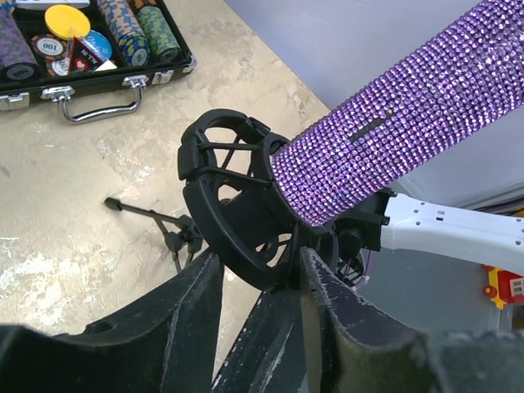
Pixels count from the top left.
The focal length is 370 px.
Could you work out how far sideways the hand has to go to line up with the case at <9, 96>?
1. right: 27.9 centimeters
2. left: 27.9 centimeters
2. left: 27.9 centimeters
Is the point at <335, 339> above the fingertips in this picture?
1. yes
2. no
2. no
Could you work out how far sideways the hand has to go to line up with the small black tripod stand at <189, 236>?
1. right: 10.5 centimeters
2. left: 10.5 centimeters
2. left: 10.5 centimeters
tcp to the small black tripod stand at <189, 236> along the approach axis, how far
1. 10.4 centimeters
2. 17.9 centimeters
2. 17.9 centimeters
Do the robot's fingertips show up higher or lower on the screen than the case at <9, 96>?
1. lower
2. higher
1. lower
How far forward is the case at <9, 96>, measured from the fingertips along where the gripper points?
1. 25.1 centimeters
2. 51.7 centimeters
1. 25.1 centimeters
